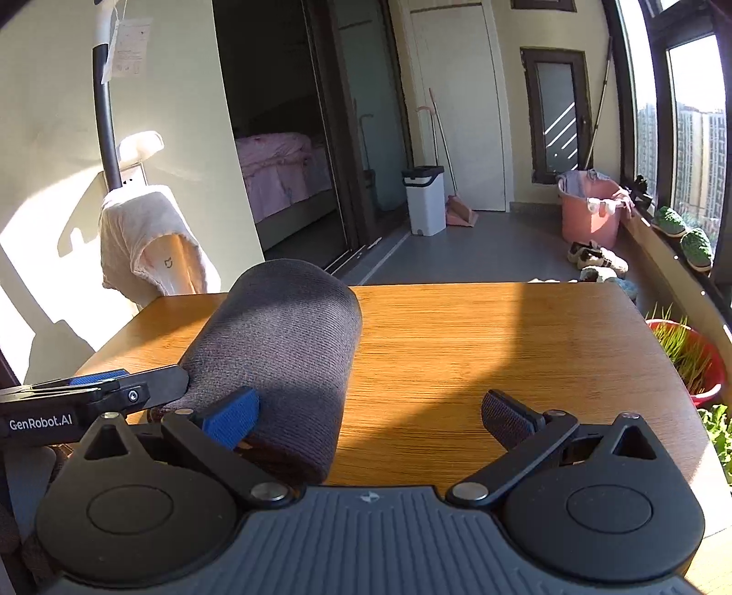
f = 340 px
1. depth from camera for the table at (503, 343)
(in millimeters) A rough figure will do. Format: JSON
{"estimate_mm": 250}
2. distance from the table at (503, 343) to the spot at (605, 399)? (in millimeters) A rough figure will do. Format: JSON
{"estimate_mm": 92}
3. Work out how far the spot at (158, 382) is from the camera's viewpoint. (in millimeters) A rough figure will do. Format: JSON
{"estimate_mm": 148}
